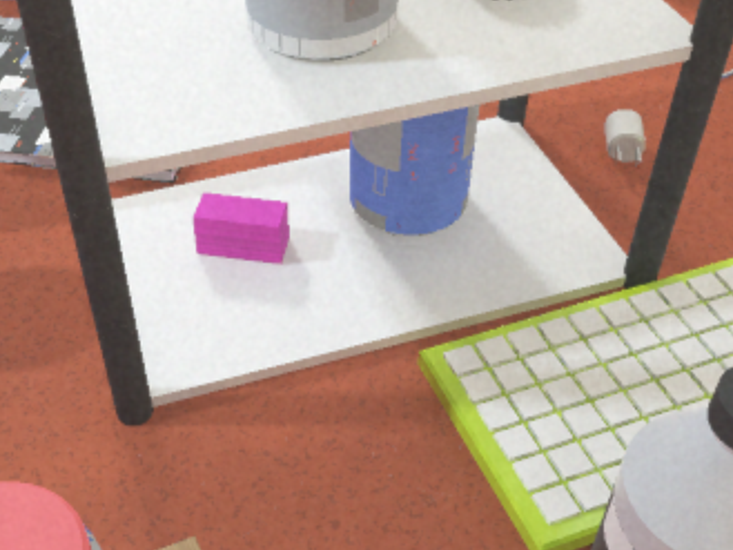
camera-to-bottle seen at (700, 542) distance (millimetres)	344
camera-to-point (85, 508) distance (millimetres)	482
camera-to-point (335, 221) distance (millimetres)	627
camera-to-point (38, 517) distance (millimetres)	354
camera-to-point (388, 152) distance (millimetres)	574
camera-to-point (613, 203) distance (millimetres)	658
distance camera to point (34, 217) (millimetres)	636
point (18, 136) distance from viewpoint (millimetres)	679
